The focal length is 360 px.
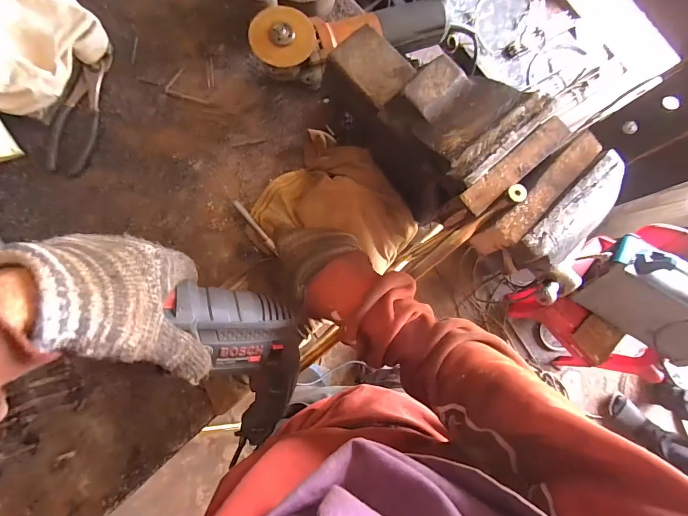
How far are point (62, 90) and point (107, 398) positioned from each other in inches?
15.33

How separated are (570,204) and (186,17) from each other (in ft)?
1.82

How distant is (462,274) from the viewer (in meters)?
1.37

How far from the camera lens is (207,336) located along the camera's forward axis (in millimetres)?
317

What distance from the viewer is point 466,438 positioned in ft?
1.06

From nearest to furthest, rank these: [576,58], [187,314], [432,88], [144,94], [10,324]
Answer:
1. [10,324]
2. [187,314]
3. [432,88]
4. [144,94]
5. [576,58]

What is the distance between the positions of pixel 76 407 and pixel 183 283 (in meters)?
0.26

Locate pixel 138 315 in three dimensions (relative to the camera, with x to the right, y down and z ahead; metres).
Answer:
(-0.148, 0.042, 0.259)

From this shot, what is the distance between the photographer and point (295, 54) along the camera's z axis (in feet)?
1.45

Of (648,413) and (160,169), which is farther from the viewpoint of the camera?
(648,413)

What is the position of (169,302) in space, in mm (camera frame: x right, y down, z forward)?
(-143, 37, 295)

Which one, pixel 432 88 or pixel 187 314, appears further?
pixel 432 88

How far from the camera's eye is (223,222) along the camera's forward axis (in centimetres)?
49.6

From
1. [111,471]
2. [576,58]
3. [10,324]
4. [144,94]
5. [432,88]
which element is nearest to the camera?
[10,324]

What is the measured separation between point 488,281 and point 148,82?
1.23 m

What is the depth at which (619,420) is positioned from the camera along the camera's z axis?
1290mm

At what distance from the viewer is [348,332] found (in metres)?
0.35

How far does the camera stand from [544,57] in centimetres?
105.0

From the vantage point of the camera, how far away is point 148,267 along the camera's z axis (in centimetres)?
27.3

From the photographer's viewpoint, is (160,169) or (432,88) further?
(160,169)

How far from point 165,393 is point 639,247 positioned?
1.17 meters

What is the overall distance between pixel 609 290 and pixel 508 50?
30.28 inches

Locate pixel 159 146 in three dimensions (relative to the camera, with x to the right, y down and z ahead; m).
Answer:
(-0.252, -0.152, 0.490)
